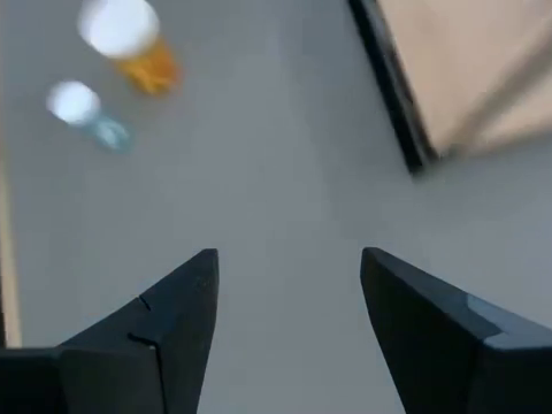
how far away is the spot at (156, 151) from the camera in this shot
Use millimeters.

287

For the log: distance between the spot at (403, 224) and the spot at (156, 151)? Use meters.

0.189

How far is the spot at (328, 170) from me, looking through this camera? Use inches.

10.8

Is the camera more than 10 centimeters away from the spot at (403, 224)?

Yep.

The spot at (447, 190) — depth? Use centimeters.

26.5

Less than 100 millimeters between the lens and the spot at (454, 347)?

Yep.

